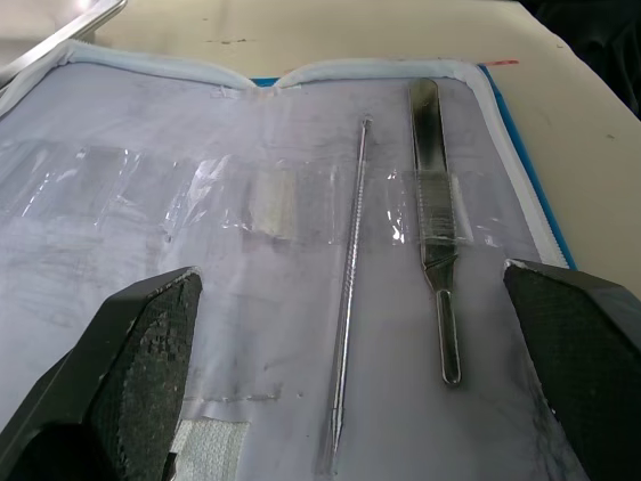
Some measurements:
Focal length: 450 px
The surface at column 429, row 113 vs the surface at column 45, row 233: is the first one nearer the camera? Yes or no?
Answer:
No.
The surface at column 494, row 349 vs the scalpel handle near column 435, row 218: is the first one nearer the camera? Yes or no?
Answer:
Yes.
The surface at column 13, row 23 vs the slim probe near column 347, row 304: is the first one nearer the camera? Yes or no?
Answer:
No.
